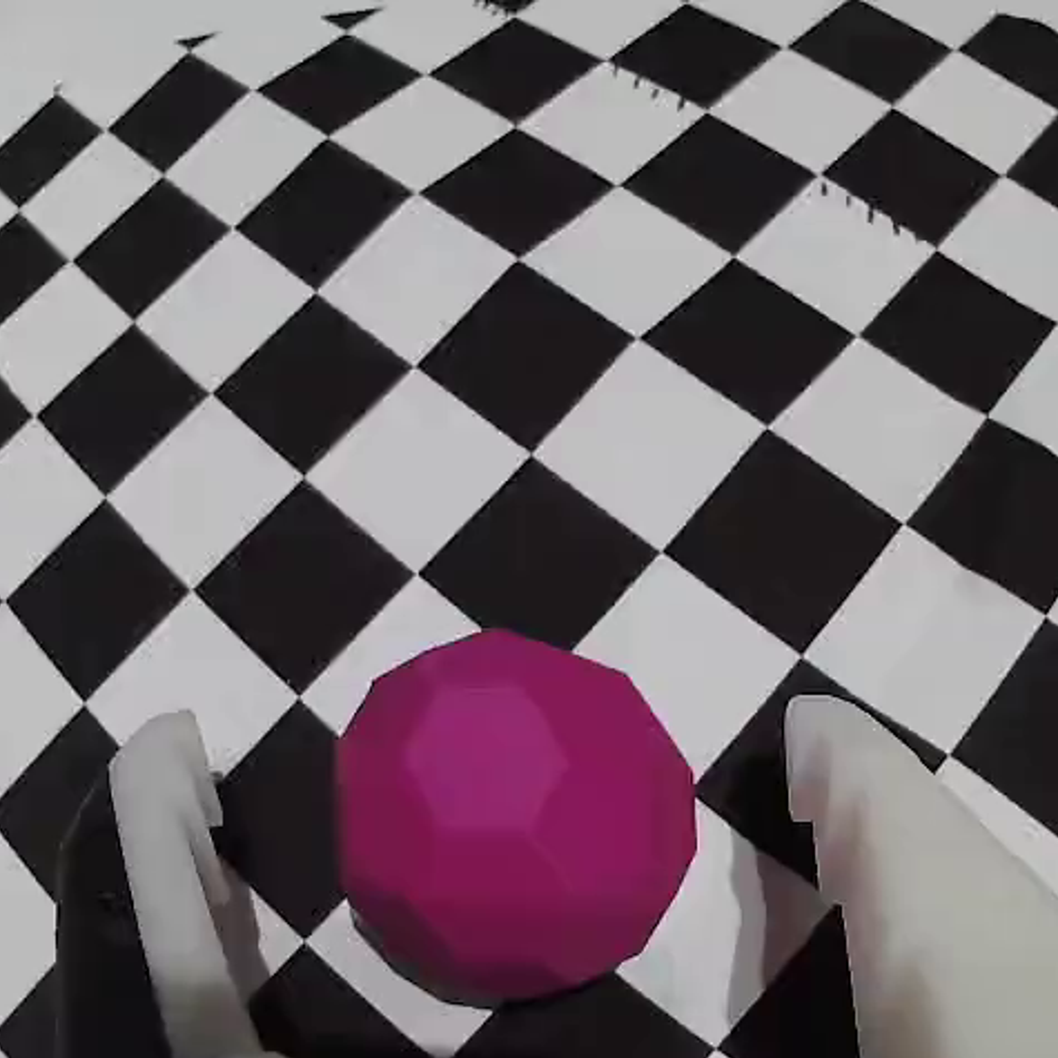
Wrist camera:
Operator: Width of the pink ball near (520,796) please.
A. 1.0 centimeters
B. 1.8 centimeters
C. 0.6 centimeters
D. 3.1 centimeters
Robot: D
